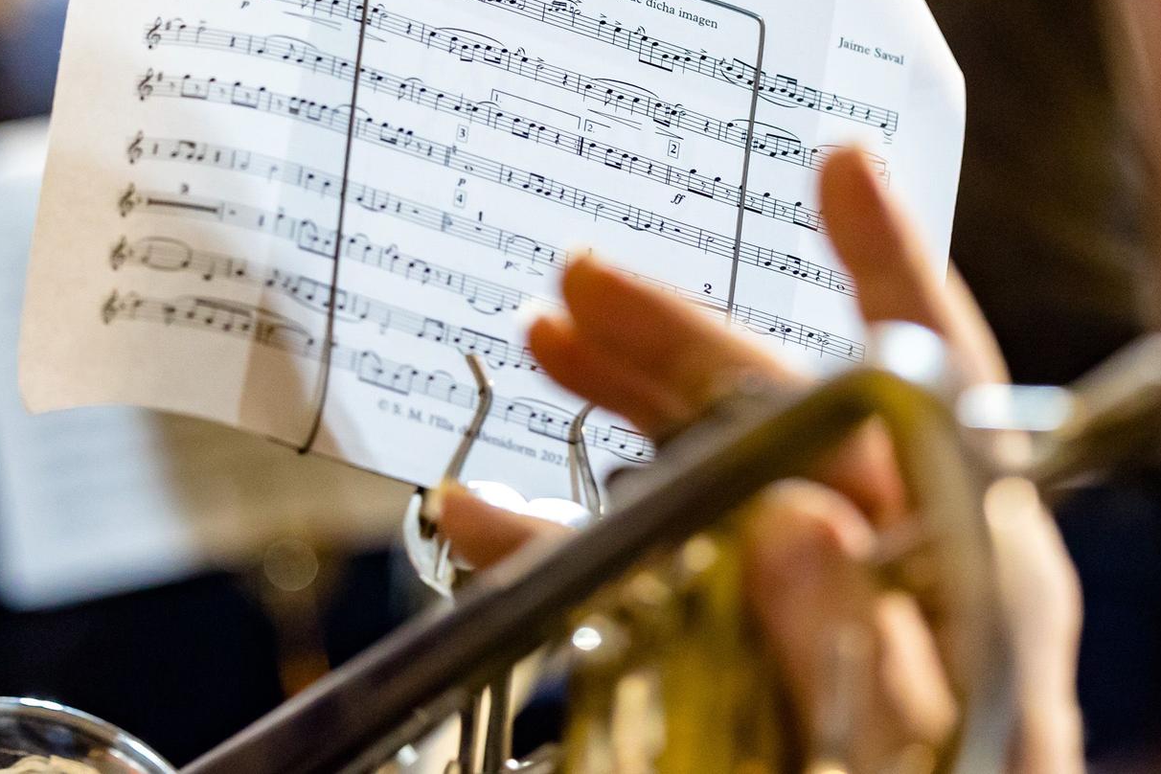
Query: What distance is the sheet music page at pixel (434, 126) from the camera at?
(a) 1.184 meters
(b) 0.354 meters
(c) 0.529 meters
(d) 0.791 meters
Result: c
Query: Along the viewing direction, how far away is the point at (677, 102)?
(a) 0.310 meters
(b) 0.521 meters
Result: b
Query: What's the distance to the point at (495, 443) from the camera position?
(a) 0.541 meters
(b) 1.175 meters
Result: a
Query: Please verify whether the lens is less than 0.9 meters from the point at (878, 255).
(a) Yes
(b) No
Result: a
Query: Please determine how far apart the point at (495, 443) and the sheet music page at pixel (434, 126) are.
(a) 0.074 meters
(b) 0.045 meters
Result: a
